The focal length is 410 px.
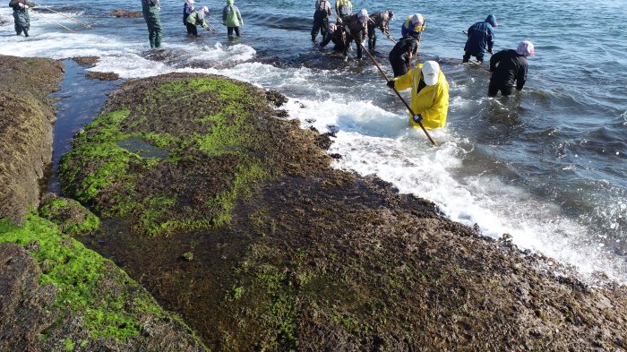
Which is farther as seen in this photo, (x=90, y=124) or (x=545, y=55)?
(x=545, y=55)

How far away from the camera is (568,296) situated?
418 centimetres

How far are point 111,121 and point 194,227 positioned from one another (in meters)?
4.22

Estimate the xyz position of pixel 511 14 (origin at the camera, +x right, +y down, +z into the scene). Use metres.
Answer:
(11.62, -9.44, 23.84)

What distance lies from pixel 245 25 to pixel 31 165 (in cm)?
1803

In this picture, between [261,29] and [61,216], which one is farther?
[261,29]

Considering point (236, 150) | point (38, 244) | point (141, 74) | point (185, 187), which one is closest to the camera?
point (38, 244)

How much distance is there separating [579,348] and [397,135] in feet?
16.1

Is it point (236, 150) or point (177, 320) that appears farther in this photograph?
point (236, 150)

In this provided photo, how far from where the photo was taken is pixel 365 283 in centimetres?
423

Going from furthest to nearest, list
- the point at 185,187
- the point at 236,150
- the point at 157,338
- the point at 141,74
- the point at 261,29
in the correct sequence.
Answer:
the point at 261,29 > the point at 141,74 > the point at 236,150 > the point at 185,187 > the point at 157,338

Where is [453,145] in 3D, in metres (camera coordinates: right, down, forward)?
(2.57, -0.56, 7.54)

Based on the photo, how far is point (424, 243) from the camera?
15.9 feet

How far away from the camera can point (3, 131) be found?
658cm

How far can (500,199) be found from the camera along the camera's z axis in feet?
19.7

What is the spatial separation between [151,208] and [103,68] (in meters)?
9.03

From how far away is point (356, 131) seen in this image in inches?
321

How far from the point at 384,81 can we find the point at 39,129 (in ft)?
27.5

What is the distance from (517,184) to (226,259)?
465 cm

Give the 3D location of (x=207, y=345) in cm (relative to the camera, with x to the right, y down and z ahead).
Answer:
(-91, 145, 359)

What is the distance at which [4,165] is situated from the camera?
223 inches

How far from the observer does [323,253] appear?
182 inches

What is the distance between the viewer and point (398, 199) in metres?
5.82
